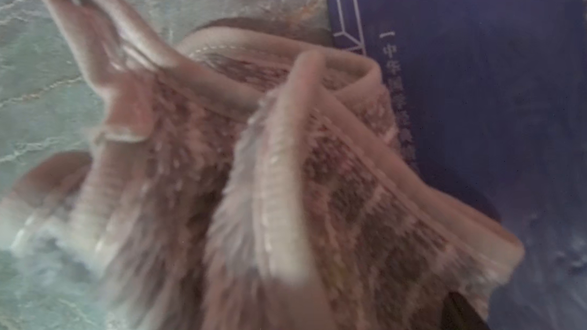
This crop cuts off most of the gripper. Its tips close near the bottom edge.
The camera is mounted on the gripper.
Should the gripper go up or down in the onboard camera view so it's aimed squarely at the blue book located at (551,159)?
Up
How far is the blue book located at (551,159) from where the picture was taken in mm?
106 millimeters
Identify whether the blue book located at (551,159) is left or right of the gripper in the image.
Right
